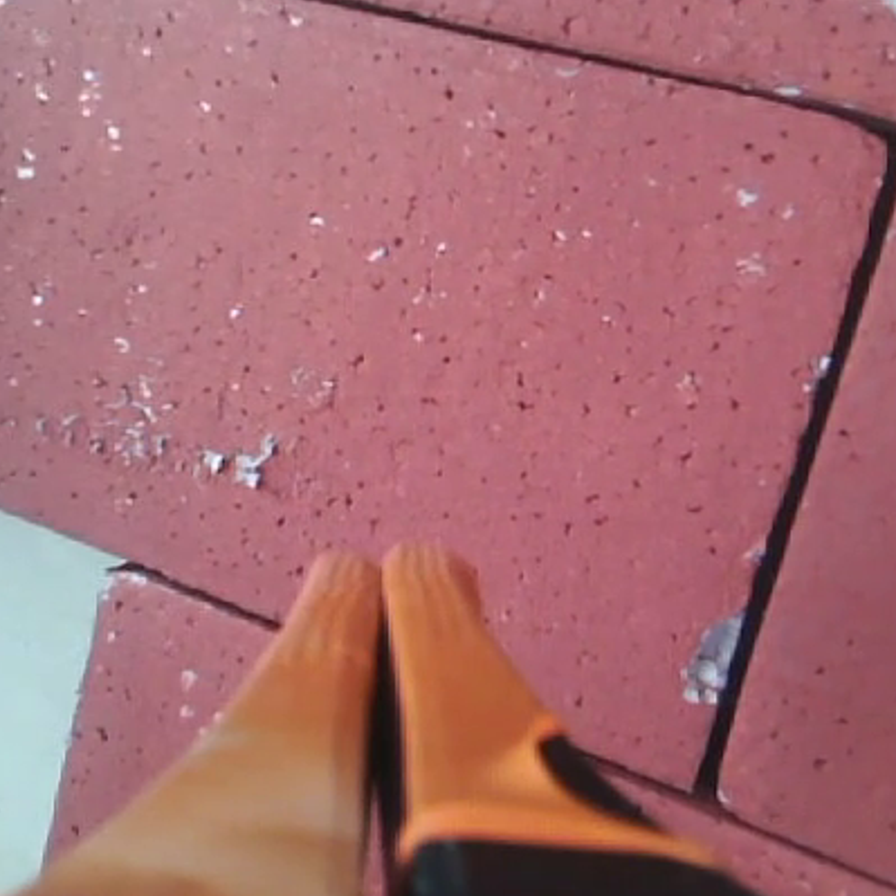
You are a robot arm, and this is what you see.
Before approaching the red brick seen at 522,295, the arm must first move 2.5 centimetres right and 0.9 centimetres up.
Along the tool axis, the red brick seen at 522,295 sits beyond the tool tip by 8.9 centimetres.
